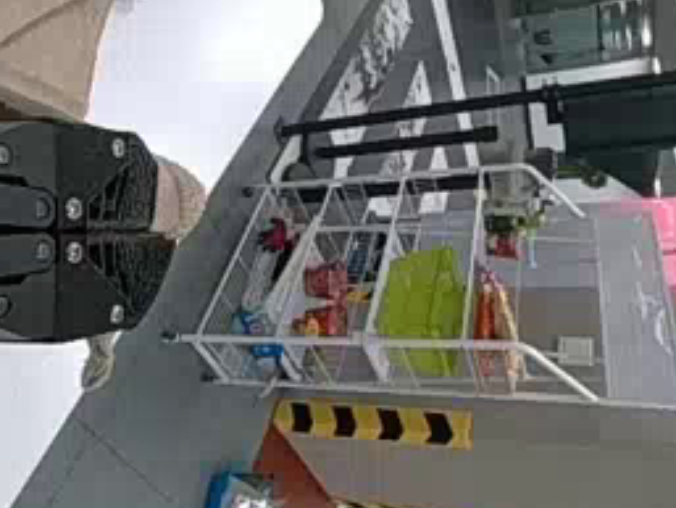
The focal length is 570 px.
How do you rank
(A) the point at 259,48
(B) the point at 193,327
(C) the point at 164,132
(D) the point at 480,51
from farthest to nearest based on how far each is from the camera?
1. (D) the point at 480,51
2. (B) the point at 193,327
3. (A) the point at 259,48
4. (C) the point at 164,132

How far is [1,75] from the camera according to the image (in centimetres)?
46.3

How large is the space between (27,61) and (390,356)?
53.27 inches

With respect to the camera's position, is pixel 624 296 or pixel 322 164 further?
pixel 322 164

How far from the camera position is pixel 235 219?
217.3 centimetres

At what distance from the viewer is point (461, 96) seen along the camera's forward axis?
6040 mm

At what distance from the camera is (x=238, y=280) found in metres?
2.080

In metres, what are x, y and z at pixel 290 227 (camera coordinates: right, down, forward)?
(-0.184, -0.106, 2.266)

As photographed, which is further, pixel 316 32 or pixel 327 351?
pixel 316 32

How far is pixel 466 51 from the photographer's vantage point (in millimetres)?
6443

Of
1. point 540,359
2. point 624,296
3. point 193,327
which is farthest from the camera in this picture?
point 193,327

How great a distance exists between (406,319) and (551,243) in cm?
109.0

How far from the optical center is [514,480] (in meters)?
2.208

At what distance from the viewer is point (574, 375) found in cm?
206.9

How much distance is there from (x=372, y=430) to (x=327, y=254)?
81.0 cm

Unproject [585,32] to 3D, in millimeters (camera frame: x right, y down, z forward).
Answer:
(4825, -4314, 10673)

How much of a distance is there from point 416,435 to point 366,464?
413 mm

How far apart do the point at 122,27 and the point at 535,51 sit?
39.321ft

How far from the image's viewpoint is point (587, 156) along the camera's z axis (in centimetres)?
207.1

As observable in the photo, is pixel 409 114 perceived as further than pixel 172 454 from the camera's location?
Yes

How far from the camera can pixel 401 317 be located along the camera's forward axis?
5.272 feet

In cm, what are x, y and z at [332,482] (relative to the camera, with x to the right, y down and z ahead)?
(-2.0, 104.8, 267.3)

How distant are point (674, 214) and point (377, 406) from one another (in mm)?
1665
